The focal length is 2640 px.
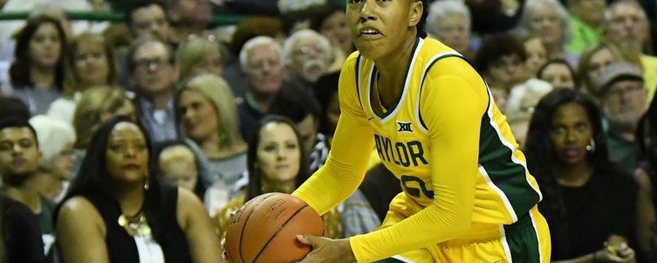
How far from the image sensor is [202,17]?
18.3 m

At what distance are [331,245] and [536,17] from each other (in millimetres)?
10981

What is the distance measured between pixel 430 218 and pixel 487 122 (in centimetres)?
48

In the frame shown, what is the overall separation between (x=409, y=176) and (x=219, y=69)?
323 inches

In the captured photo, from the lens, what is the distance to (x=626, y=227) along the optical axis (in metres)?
13.1

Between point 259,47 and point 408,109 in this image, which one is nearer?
point 408,109

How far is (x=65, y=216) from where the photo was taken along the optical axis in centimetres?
1178

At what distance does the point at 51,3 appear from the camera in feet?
57.0

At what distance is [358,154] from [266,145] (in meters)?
3.80

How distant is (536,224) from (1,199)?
156 inches

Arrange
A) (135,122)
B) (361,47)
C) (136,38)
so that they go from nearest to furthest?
1. (361,47)
2. (135,122)
3. (136,38)

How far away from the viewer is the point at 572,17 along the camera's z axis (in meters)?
20.2

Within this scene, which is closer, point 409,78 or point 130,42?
point 409,78

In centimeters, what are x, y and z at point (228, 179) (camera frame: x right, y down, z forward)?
(-54, 26, 1435)

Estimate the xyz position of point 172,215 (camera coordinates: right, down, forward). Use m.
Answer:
(-0.73, 0.39, 12.30)

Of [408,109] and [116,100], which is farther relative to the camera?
[116,100]

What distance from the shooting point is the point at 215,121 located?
14.9 metres

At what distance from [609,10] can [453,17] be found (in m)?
1.58

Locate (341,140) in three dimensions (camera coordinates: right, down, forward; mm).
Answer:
(44, 29, 8869)

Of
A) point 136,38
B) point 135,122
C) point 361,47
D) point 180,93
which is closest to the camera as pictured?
point 361,47

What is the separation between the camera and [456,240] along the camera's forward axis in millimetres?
8453

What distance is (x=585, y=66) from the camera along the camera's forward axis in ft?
56.2

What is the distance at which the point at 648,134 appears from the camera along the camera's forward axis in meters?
13.8
